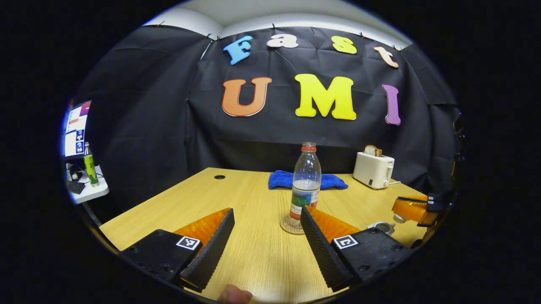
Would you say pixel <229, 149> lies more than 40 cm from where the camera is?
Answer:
yes
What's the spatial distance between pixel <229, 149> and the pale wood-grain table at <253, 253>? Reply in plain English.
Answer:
Best guess: 61.0 cm.
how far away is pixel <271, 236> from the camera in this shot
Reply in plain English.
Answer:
Its depth is about 22.6 cm.
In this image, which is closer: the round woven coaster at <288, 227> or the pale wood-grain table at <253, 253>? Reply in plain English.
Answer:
That's the pale wood-grain table.
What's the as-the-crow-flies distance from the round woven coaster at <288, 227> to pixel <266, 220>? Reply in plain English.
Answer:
roughly 5.8 cm
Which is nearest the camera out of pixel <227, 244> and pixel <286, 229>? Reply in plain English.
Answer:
Should be pixel <227, 244>.
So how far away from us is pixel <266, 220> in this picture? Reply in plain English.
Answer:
The camera is 28.4 cm from pixel <266, 220>.
